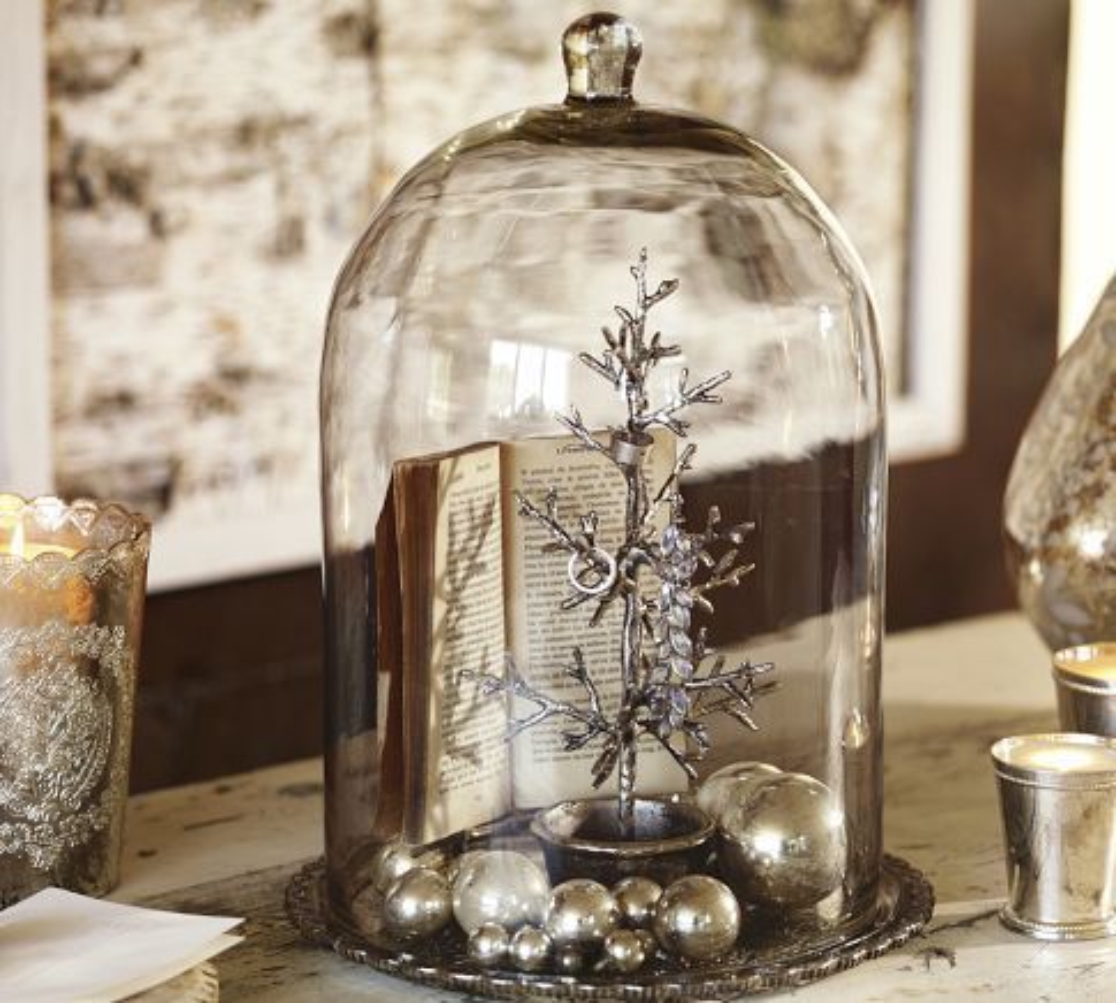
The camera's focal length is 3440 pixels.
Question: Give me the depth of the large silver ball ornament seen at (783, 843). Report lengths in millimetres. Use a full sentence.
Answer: From where the picture was taken, the large silver ball ornament seen at (783, 843) is about 1531 mm away.

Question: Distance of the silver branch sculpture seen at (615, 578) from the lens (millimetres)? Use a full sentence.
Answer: The camera is separated from the silver branch sculpture seen at (615, 578) by 1508 mm.

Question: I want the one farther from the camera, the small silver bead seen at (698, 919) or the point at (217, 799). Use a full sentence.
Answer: Between the point at (217, 799) and the small silver bead seen at (698, 919), the one that lies farther from the camera is the point at (217, 799).

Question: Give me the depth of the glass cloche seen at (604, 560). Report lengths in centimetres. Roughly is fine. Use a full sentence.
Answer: Seen from the camera, the glass cloche seen at (604, 560) lies at a depth of 151 cm.

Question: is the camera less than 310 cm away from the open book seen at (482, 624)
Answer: Yep

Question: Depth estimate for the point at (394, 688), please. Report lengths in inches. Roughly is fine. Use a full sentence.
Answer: From the viewpoint of this photo, the point at (394, 688) is 61 in away.

